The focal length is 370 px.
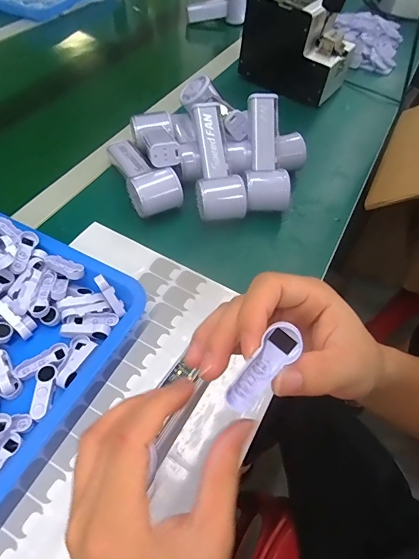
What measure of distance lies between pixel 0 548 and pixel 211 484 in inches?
8.63

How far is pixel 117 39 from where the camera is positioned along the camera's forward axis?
1.15 m

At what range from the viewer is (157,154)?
0.47m

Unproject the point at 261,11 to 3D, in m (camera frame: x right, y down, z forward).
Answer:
(0.089, -0.461, 0.627)

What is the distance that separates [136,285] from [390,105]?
0.63 metres

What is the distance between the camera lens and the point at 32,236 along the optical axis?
42.5cm

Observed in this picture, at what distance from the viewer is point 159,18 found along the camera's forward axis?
122.6 centimetres

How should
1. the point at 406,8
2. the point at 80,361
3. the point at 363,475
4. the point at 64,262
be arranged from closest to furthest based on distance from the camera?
the point at 80,361, the point at 64,262, the point at 363,475, the point at 406,8

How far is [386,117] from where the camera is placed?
0.69 meters

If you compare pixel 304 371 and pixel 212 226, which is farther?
pixel 212 226

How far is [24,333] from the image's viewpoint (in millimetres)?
380

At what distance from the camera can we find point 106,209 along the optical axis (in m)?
0.56

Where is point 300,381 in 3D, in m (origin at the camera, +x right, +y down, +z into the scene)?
(0.044, 0.049, 0.182)

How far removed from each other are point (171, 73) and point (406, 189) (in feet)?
3.66

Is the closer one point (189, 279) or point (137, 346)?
point (137, 346)

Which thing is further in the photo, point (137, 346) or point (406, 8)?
point (406, 8)

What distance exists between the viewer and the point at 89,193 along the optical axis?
562 mm

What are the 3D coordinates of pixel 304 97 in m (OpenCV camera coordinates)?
(0.179, -0.345, 0.691)

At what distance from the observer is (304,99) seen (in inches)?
27.23

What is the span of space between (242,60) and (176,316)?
556mm

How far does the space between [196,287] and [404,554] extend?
368mm

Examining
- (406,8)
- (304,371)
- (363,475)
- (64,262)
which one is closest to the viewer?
(304,371)

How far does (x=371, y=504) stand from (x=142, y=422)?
397 millimetres
